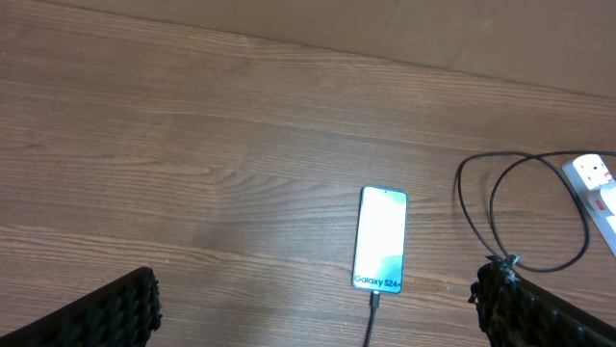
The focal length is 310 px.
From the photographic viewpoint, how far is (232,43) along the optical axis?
55.7 centimetres

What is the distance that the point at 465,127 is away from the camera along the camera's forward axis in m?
0.565

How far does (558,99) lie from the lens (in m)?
0.606

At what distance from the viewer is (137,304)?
0.266 ft

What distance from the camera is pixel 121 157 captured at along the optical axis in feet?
1.578

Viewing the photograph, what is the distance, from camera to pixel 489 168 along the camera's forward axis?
548mm

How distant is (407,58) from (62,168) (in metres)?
0.603

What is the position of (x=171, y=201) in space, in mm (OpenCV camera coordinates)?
(-207, 42, 472)

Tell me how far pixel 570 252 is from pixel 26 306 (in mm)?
827

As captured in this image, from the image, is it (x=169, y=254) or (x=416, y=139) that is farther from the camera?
(x=416, y=139)

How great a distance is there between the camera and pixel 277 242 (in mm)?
474

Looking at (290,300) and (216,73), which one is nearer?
(290,300)

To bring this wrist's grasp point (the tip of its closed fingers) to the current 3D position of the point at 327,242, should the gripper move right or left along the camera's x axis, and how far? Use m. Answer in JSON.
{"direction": "right", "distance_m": 0.030}

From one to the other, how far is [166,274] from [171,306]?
4.5 cm

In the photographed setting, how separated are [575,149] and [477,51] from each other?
265 millimetres

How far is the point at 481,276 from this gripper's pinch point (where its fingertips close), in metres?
0.054

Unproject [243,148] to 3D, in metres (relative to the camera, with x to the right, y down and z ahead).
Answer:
(-0.105, -0.041, 0.508)

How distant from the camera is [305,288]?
461mm

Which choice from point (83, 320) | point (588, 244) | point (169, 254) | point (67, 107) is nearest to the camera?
point (83, 320)

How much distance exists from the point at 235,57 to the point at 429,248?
461 millimetres

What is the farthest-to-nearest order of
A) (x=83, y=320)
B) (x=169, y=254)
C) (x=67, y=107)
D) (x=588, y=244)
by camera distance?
(x=588, y=244)
(x=67, y=107)
(x=169, y=254)
(x=83, y=320)

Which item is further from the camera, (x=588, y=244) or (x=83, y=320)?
(x=588, y=244)

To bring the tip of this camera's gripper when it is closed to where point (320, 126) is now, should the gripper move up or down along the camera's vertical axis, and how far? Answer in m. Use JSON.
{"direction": "up", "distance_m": 0.115}

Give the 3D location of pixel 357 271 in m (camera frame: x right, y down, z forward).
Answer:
(0.073, 0.145, 0.470)

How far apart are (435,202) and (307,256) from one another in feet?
0.759

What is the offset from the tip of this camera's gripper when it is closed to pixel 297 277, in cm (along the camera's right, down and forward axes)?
(-1.5, 11.9, 36.9)

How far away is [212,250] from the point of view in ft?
1.510
